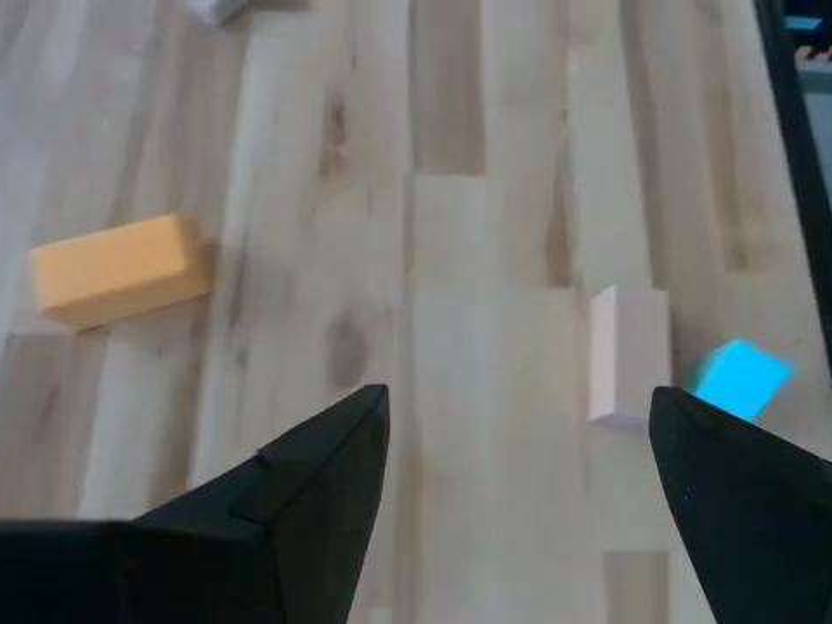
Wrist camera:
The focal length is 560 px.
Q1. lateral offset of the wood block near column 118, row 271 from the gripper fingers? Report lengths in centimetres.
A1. 16.3 cm left

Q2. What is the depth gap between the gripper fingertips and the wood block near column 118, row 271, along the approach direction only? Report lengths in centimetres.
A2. roughly 13.1 cm

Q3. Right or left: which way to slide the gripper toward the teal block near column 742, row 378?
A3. right

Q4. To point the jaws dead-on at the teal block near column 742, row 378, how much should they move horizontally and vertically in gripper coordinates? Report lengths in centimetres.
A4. 10.9 cm right; 5.7 cm down

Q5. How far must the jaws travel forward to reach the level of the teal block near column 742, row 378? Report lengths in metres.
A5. roughly 0.132 m

